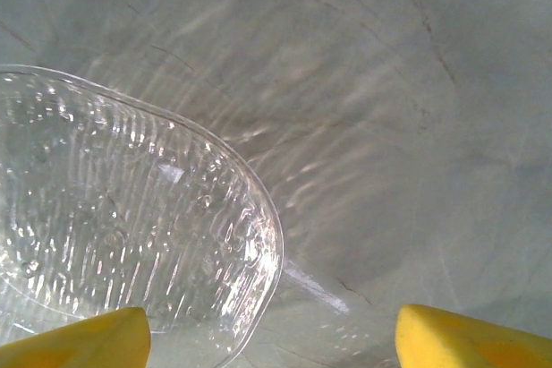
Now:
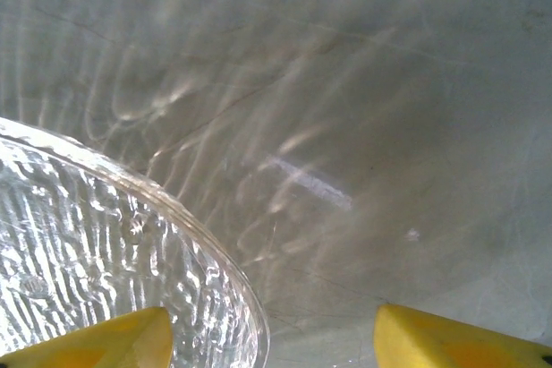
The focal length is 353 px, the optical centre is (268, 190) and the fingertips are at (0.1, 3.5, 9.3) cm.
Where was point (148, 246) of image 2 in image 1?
[206, 219]
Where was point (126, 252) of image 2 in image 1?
[190, 224]
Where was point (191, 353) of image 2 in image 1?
[200, 311]
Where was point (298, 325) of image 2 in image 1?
[281, 296]
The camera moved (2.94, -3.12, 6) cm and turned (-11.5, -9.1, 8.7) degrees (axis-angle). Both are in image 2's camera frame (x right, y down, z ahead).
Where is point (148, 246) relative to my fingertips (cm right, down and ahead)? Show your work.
Match in image 1: (206, 219)
Lens distortion: small
Corrected for the turn = (206, 219) rotated by (11.5, 9.1, -8.7) degrees = (262, 153)
Parallax in x = 262 − 148 = 114 px
Pixels from centre = 262 − 268 = -6 px
Depth = (focal length × move right − pixels from centre × move ahead) / parallax = (353 × 2.94 − (-6) × 6) / 114 = (1037.82 − (-36)) / 114 = 1073.82 / 114 = 9.4 cm
Right of the camera = (x − centre x) × depth / focal length = (148 − 268) × 9.4 / 353 = -3.2 cm
Down from the camera = (y − centre y) × depth / focal length = (246 − 190) × 9.4 / 353 = 1.5 cm
From the fingertips = (right, down, depth) − fingertips = (-3.2, 1.5, 9.4) − (0.1, 3.5, 9.3) = (-3.3, -2.0, 0.1) cm
Between the fingers? maybe
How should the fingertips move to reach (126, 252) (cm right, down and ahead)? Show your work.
Match in image 1: (190, 224)
Lens distortion: small
Corrected for the turn = (190, 224) rotated by (11.5, 9.1, -8.7) degrees = (248, 160)
Parallax in x = 248 − 126 = 122 px
Pixels from centre = 248 − 268 = -20 px
Depth = (focal length × move right − pixels from centre × move ahead) / parallax = (353 × 2.94 − (-20) × 6) / 122 = (1037.82 − (-120)) / 122 = 1157.82 / 122 = 9.5 cm
Right of the camera = (x − centre x) × depth / focal length = (126 − 268) × 9.5 / 353 = -3.8 cm
Down from the camera = (y − centre y) × depth / focal length = (252 − 190) × 9.5 / 353 = 1.7 cm
From the fingertips = (right, down, depth) − fingertips = (-3.8, 1.7, 9.5) − (0.1, 3.5, 9.3) = (-3.9, -1.8, 0.2) cm
Between the fingers? maybe
